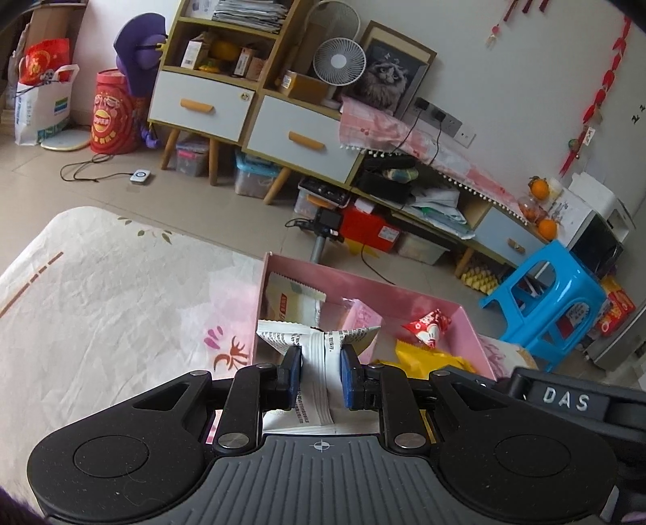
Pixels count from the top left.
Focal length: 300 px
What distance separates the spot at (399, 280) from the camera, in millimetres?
It's about 1067 mm away.
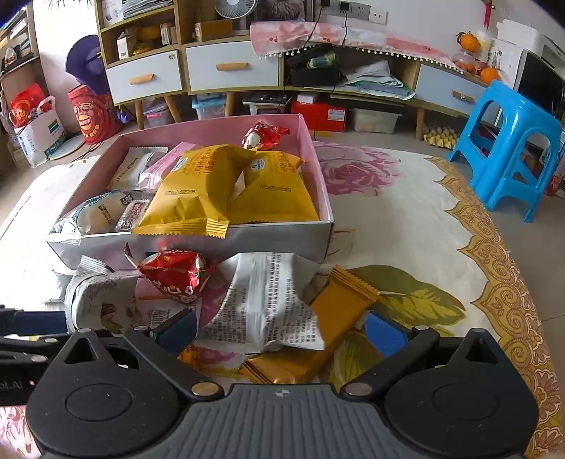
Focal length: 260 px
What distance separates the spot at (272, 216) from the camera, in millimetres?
It's about 198 mm away.
